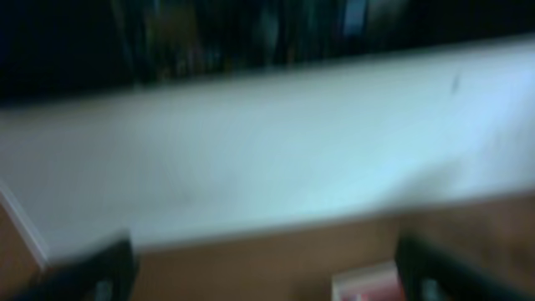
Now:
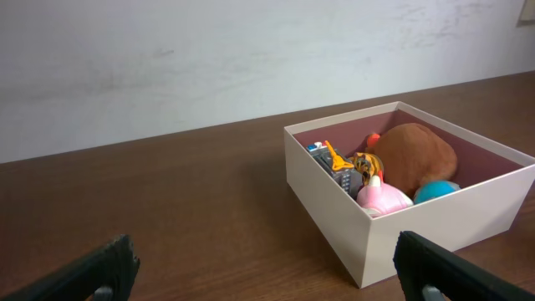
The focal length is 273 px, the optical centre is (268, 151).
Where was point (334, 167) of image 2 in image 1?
out of view
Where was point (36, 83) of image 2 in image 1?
[135, 198]
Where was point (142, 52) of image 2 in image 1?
[215, 175]
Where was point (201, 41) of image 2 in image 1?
[263, 166]
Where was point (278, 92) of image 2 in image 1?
[325, 200]
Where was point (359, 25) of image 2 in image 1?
[401, 148]
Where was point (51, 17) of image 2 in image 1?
[152, 156]
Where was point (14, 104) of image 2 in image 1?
[119, 212]
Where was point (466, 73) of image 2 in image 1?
[507, 179]
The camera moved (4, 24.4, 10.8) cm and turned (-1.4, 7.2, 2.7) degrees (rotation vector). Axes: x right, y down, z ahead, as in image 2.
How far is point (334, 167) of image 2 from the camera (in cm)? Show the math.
In image 1: out of view, so can't triangulate
Estimated depth ~ 30.8 cm
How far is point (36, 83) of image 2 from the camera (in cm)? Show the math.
In image 1: (135, 198)
Lens distortion: small
Without the rotation = (135, 198) rotated by (1.4, -7.2, -2.7) degrees = (93, 202)
Disparity in y = 202 - 83 = 119 px
Pixels from centre = 202 - 151 = 51 px
Depth = (focal length * move down - pixels from centre * move ahead) / disparity = (273 * 24.4 - 51 * 10.8) / 119 = (6661.2 - 550.8) / 119 = 6110.4 / 119 = 51.3 cm
